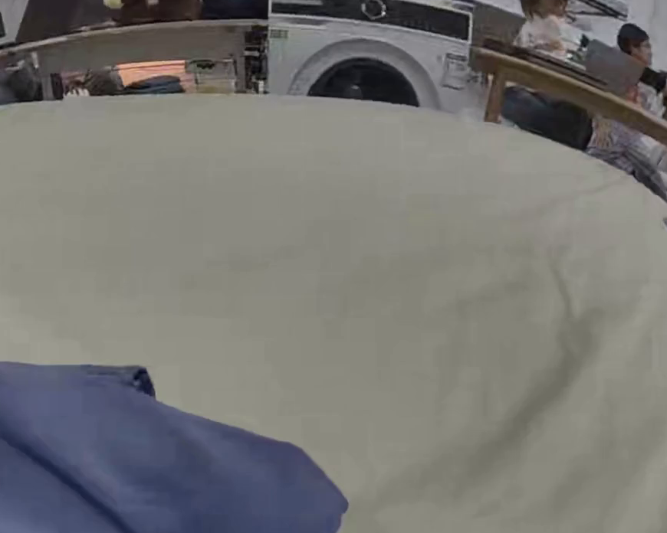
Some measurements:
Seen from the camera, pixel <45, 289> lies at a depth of 8.1 in.
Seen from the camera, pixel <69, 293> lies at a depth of 8.1 in.
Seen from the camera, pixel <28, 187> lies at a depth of 13.1 in.
